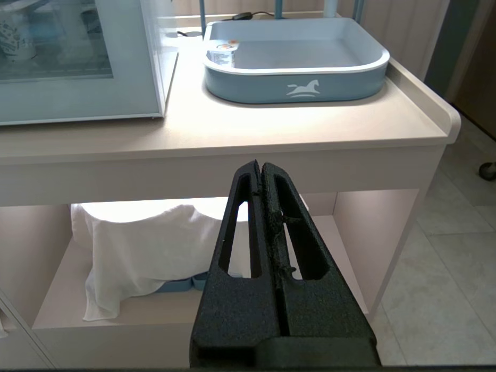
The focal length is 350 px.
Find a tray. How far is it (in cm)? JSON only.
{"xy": [324, 73], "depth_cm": 56.7}
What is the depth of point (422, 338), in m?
1.202
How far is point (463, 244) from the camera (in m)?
1.500
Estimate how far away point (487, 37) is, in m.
2.037
